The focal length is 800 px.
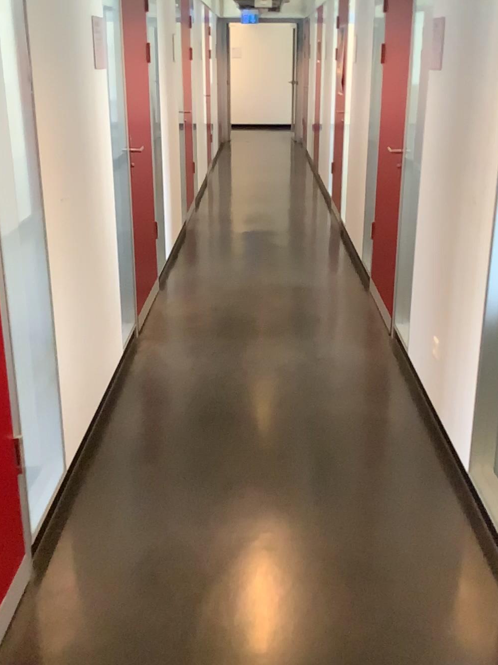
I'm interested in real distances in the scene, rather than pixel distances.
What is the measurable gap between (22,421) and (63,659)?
0.71 meters

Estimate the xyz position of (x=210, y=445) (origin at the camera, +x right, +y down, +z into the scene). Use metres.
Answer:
(-0.16, 0.47, 3.38)

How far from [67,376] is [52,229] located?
1.95 feet

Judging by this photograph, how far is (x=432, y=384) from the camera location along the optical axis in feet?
11.8

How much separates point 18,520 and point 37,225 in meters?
0.93

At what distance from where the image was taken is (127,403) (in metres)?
3.81

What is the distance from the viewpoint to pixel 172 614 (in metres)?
2.35

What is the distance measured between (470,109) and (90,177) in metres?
1.57

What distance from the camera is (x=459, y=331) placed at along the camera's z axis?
3180 mm

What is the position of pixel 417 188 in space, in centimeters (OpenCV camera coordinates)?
(82, -70, 386)

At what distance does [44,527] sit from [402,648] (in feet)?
4.01

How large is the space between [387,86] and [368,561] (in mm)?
3068

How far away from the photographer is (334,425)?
11.6 ft

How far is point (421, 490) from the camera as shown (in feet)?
9.83

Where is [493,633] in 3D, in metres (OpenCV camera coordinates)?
(0.69, 0.85, 2.26)

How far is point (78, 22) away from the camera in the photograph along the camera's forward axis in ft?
10.4

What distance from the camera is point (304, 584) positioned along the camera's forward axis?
248cm

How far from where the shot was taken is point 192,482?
3084mm
